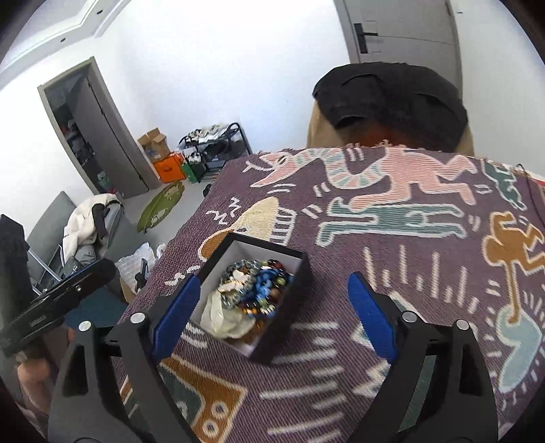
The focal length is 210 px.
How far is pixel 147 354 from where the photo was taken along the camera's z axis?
0.167ft

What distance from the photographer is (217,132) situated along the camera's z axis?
1.69m

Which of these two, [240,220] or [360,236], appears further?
[240,220]

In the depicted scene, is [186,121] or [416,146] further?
[186,121]

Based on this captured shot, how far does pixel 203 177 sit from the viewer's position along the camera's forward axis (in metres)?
2.19

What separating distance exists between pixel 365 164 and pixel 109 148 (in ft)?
10.01

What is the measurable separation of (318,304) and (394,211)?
0.18 metres

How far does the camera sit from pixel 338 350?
17.3cm

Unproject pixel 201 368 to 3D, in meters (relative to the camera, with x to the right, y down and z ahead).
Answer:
(-0.084, 0.176, 0.189)

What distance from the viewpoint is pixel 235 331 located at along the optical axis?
0.621 ft

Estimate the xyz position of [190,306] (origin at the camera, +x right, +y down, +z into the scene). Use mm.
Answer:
(-42, 45, 94)

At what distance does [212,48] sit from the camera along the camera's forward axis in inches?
49.10

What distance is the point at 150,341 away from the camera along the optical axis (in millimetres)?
60

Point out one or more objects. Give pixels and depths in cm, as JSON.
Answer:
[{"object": "patterned cloth", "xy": [392, 272], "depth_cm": 21.3}, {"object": "black garment", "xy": [392, 99], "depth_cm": 43.9}, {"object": "small black jewelry box", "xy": [253, 290], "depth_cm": 21.5}]

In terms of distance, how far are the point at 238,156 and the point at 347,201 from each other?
1.64 m

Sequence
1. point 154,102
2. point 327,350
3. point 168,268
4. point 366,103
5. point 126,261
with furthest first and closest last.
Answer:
point 154,102 > point 126,261 > point 366,103 > point 168,268 > point 327,350

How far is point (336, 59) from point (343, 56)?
2.31 inches

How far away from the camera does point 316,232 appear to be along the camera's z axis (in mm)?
292
